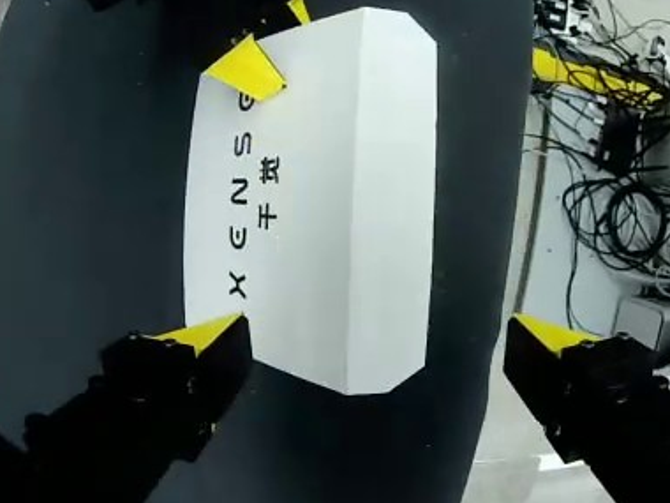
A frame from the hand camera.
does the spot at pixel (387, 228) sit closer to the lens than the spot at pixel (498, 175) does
Yes

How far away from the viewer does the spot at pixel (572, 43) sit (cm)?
86.8

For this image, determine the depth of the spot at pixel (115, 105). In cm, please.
28.5

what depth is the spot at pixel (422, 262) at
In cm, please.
17.7

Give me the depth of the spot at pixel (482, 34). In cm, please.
24.1

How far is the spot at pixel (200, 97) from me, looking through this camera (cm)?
23.6

